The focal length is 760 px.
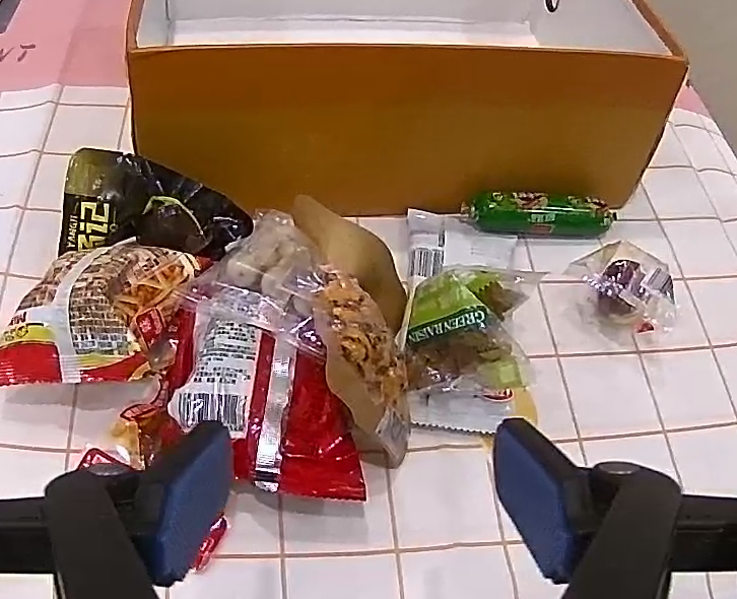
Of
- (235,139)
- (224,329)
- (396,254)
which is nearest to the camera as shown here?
(224,329)

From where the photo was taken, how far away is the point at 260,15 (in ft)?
1.767

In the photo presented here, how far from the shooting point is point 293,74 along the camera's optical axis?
343 mm

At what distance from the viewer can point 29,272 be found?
37.3 centimetres

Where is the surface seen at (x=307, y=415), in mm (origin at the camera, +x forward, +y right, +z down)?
(306, -25, 47)

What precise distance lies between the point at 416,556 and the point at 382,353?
8.9cm

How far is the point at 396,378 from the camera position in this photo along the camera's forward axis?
0.316 metres

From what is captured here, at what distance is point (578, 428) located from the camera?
357mm

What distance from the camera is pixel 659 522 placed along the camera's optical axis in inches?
3.38

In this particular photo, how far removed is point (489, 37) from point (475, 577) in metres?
0.412

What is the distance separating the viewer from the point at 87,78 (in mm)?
477

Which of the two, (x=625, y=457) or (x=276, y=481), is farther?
(x=625, y=457)

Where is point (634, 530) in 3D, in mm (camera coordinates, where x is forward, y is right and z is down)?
(84, 32, 28)

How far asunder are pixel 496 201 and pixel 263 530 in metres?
0.218

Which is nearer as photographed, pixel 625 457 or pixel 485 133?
pixel 625 457

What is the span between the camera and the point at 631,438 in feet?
1.170

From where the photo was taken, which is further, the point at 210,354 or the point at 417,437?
the point at 417,437

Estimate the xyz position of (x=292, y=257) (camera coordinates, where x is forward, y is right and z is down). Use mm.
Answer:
(331, -33, -18)

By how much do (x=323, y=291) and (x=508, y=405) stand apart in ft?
0.355

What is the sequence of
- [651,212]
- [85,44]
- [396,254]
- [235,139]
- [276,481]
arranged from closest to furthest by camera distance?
[276,481] < [235,139] < [396,254] < [651,212] < [85,44]

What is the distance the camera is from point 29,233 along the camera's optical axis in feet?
1.274

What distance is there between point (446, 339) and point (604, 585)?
0.260m

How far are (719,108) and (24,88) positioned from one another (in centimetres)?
53.6
